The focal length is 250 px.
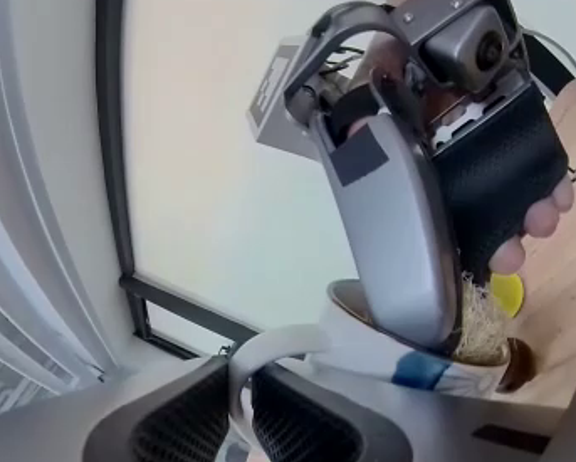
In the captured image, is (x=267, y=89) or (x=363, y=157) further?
(x=267, y=89)

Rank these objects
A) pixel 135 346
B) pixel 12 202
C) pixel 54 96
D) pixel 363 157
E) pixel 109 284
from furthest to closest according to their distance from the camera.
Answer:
pixel 135 346 > pixel 109 284 > pixel 12 202 > pixel 54 96 > pixel 363 157

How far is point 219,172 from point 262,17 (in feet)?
1.701

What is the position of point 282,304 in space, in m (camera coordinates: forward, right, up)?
(1.334, -0.020, -0.394)

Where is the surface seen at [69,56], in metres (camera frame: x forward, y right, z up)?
(0.495, -0.621, 0.541)

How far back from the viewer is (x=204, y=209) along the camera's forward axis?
3.320ft

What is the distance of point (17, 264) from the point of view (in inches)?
30.97

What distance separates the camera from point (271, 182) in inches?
34.50

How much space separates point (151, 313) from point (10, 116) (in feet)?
5.411

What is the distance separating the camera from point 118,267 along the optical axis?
132.1 cm

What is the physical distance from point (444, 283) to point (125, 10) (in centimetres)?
98.4

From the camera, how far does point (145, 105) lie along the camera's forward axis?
2.435ft

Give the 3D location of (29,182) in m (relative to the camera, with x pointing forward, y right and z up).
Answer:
(0.606, -0.896, 0.182)

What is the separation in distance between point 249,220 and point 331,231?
1.057 feet

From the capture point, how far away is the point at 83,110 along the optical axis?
647 millimetres

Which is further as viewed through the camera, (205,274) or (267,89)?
(205,274)

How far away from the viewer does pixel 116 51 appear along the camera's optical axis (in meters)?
0.605

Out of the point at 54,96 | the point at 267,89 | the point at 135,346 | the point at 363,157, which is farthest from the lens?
the point at 135,346

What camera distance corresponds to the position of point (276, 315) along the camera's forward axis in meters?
1.410

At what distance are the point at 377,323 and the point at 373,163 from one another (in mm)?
58

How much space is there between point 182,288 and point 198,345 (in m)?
0.800

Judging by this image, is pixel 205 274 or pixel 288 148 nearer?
pixel 288 148

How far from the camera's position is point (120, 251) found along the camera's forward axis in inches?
49.02
